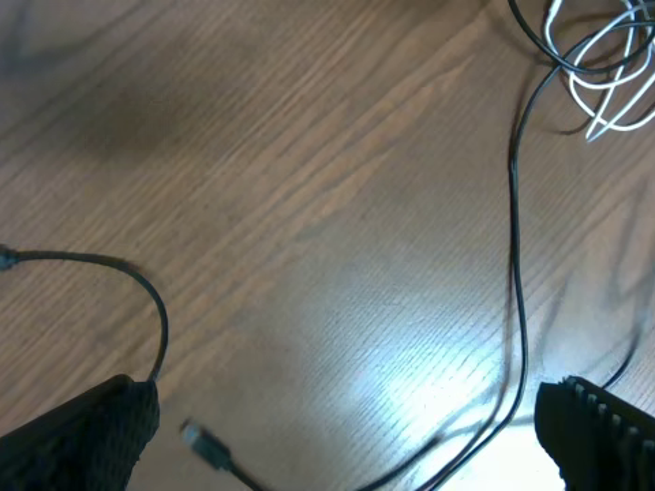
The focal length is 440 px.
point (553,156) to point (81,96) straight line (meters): 0.373
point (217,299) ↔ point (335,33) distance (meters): 0.226
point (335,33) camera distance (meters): 0.348
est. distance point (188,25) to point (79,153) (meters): 0.126
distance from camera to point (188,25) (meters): 0.339
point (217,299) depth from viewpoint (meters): 0.339
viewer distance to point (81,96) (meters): 0.333
